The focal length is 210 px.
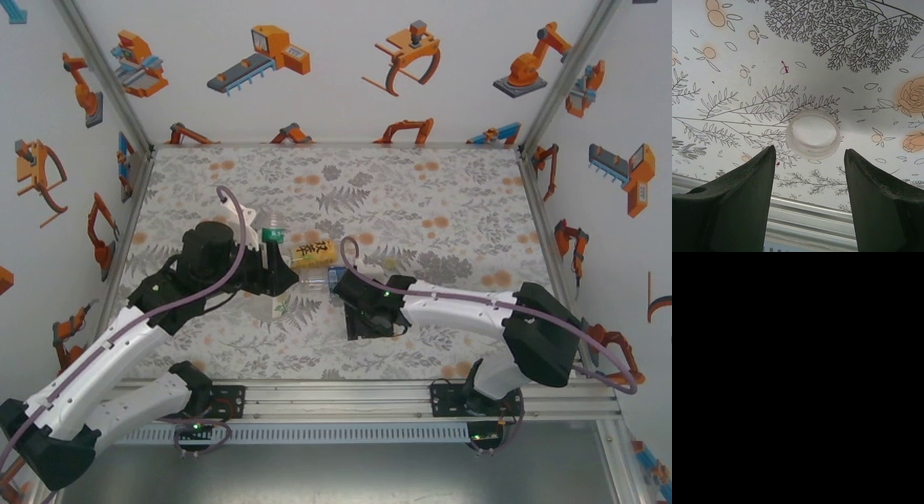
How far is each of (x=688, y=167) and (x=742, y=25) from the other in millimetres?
159

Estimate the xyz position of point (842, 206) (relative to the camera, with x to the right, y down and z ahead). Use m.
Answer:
(0.046, 0.083, 0.214)

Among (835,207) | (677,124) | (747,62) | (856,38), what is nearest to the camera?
(856,38)

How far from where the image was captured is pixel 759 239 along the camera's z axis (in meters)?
0.10

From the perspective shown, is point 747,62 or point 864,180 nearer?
point 864,180

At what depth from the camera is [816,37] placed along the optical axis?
0.428ft

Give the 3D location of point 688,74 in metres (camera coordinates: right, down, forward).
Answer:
(-0.082, -0.039, 0.164)

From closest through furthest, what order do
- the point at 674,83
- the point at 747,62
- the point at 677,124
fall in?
1. the point at 747,62
2. the point at 674,83
3. the point at 677,124

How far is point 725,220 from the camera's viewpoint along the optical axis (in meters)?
0.07

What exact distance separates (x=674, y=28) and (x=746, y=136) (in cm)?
9.3

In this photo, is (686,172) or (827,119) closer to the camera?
(827,119)

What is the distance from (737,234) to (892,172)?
144mm

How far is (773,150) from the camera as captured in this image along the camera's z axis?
14.0 centimetres

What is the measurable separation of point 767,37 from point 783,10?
0.02 m

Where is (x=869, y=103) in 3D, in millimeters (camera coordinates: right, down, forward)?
(51, -16, 147)

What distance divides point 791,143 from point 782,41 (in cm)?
8.3

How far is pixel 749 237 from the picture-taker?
8.9cm

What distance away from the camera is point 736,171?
0.10 metres

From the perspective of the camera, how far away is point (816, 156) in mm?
183

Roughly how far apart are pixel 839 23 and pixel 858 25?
0.036ft

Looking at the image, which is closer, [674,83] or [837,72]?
[837,72]

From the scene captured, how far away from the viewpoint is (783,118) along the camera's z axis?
16.8 cm

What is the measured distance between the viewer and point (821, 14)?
0.12 meters
